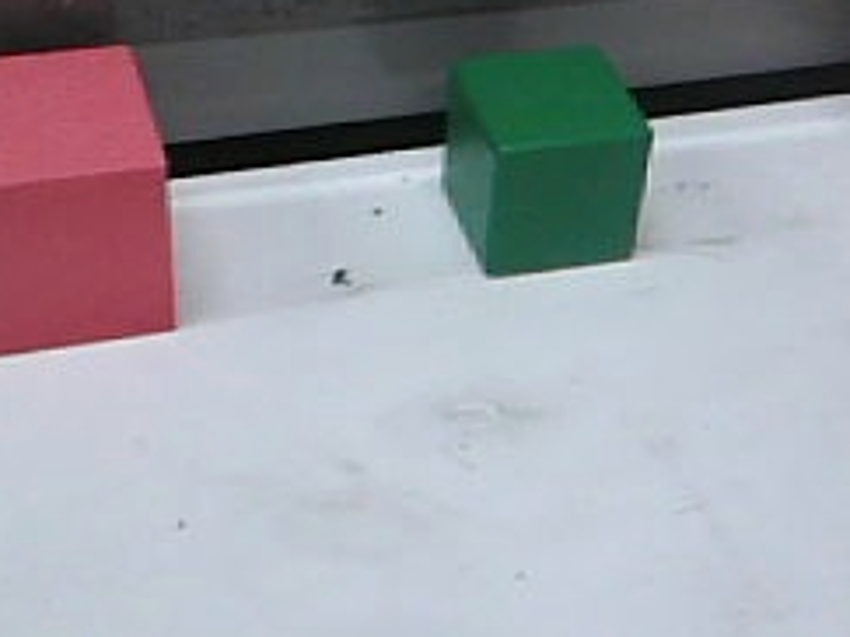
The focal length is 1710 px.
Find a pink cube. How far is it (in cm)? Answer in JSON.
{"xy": [47, 145], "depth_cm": 45.4}
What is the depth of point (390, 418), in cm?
47.1
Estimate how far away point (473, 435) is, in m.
0.467
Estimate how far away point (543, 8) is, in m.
0.541
